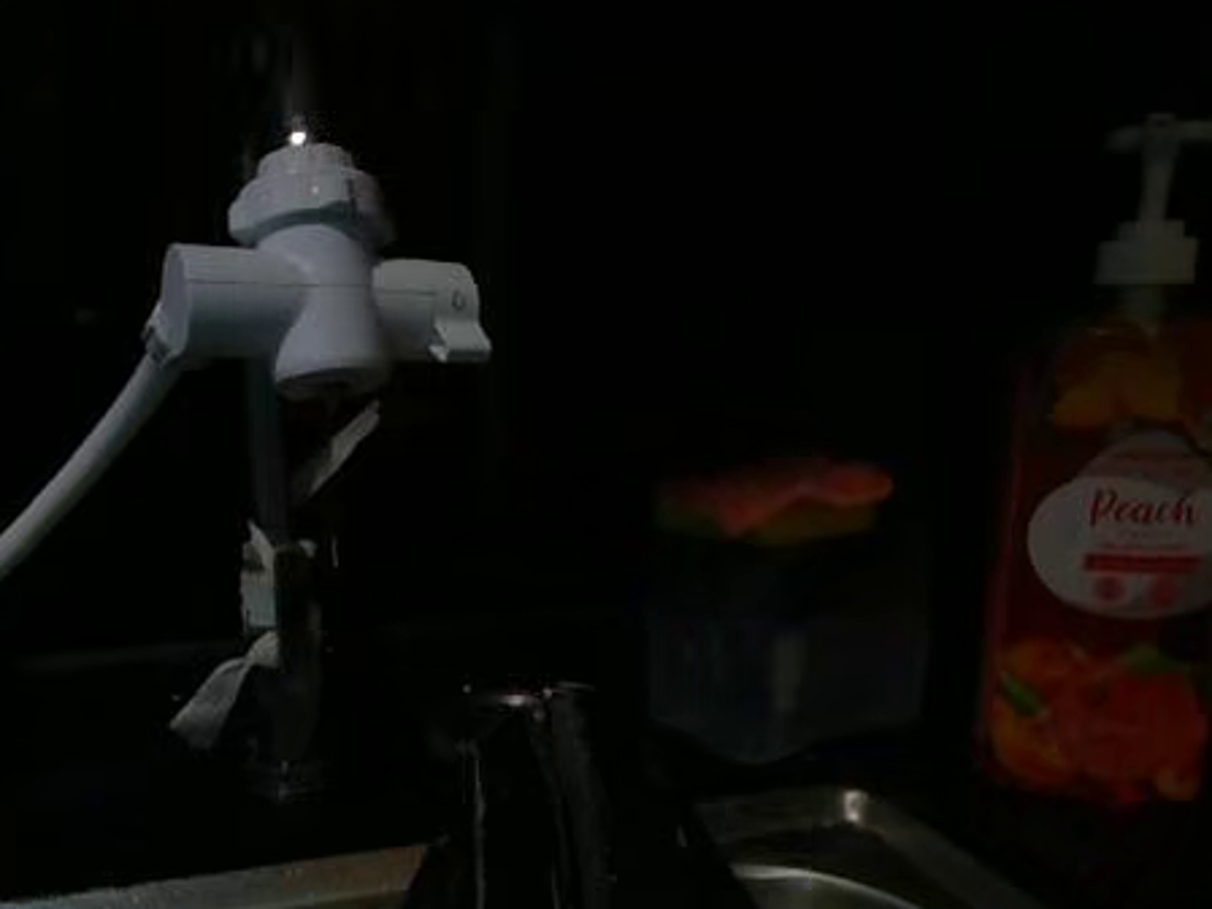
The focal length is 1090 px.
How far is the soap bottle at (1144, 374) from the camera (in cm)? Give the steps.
Actual size ≈ 26.5 cm
Edges: (1075, 796), (1186, 123)
Size in the image = √((1186 - 1075)² + (796 - 123)²) = 682 px
Distance = focal length · actual size / size in the image = 1090 · 26.5 / 682 = 42.4 cm
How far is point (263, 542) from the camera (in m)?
0.446
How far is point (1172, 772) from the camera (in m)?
0.440
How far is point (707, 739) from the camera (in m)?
0.521
